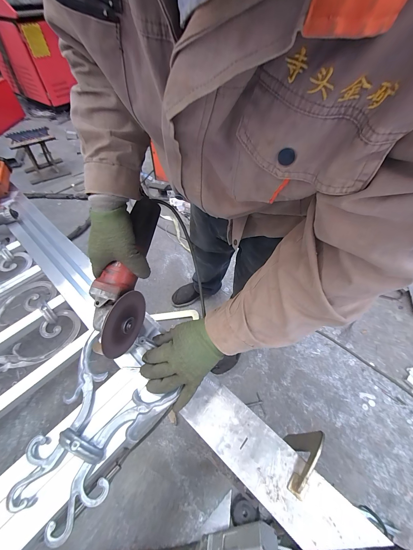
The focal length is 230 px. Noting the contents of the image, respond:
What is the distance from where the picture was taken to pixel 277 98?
6.51 inches

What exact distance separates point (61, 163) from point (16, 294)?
6.432 feet

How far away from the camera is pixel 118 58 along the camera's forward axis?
0.212 metres

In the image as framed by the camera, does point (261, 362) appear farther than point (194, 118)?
Yes

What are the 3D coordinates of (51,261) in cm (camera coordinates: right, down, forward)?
(-41.4, -3.7, 61.7)

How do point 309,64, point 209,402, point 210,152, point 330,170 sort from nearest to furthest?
point 309,64 → point 330,170 → point 210,152 → point 209,402

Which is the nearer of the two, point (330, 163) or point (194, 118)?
point (330, 163)

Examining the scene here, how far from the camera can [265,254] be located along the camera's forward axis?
0.510 meters

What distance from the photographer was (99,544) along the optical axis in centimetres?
73.1

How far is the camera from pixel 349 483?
2.709 feet

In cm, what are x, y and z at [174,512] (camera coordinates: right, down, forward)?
(-10.9, 80.3, 77.9)

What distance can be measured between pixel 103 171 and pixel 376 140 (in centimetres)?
34.6

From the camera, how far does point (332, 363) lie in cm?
107.7

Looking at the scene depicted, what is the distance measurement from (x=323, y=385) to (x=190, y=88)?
1186 millimetres

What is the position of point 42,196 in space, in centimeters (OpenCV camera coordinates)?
(-122.9, -58.9, 172.6)

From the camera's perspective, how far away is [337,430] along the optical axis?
92.5 centimetres

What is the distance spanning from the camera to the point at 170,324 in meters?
1.205

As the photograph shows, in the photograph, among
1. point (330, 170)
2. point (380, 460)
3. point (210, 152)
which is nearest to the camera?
point (330, 170)

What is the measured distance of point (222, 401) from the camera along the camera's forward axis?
18.64 inches

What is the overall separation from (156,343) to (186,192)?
288 millimetres

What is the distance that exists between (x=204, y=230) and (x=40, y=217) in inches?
19.75
